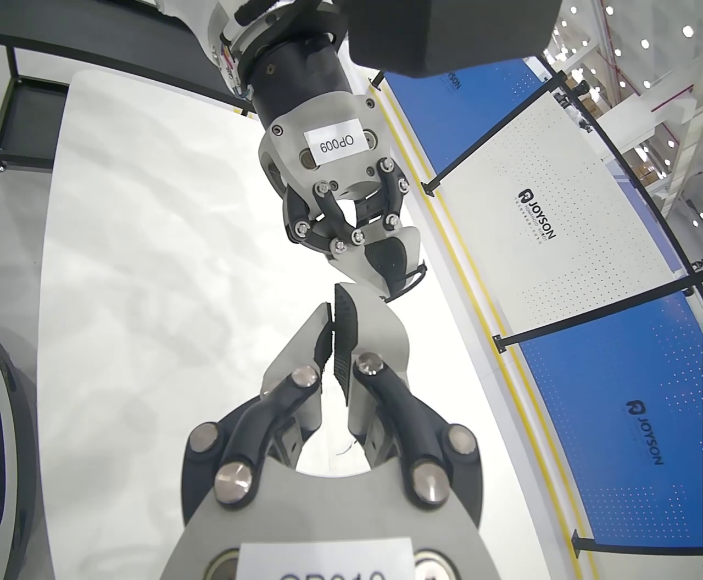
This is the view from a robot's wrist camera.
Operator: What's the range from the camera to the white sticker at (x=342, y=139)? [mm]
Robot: That's 146 mm.
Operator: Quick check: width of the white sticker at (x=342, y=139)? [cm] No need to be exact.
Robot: About 2 cm, judging by the image.
